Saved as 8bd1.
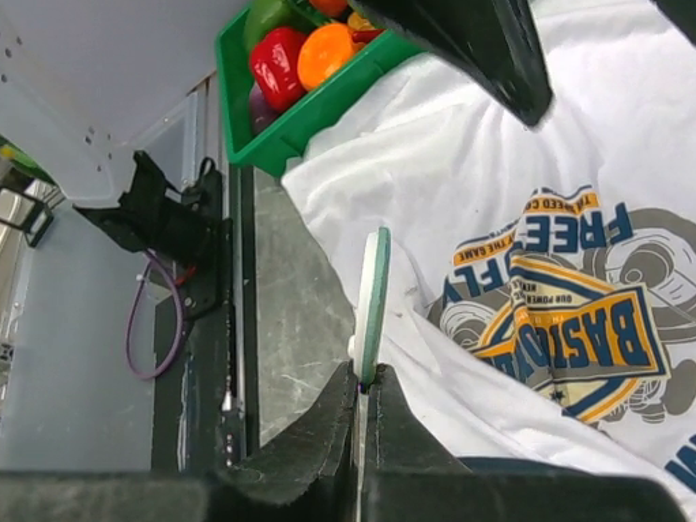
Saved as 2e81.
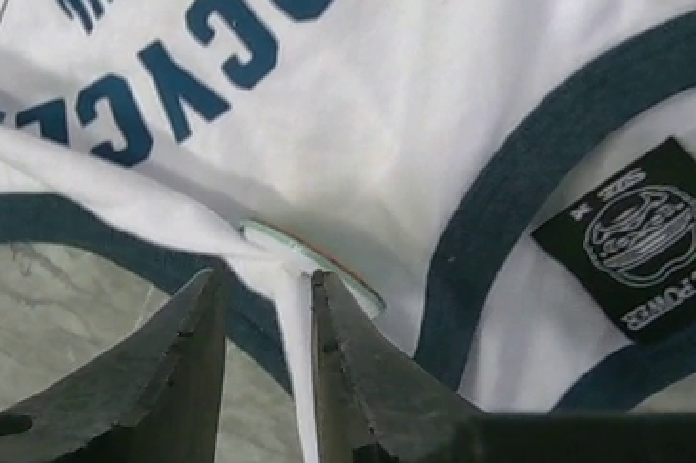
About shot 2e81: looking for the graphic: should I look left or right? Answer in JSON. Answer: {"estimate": "right"}
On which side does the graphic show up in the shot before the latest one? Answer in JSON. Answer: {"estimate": "right"}
